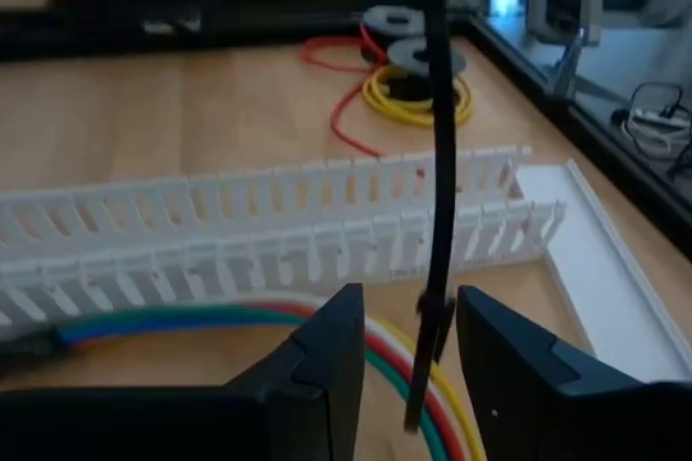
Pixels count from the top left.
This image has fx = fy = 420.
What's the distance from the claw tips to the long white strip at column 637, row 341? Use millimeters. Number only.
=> 175
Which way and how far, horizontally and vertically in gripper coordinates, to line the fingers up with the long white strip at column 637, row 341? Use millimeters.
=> 132 to the right, then 74 down
